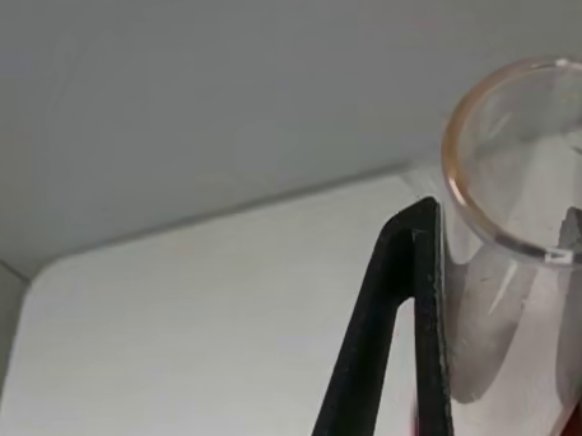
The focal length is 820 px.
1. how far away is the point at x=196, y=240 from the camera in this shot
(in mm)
545 millimetres.
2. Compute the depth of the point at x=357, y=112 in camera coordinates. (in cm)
46.7 centimetres.
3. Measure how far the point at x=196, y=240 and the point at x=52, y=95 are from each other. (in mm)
128 millimetres.
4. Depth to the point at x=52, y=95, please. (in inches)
18.5 inches.
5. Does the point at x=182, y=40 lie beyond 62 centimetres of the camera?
No.
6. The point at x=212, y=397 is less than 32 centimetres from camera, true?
No.
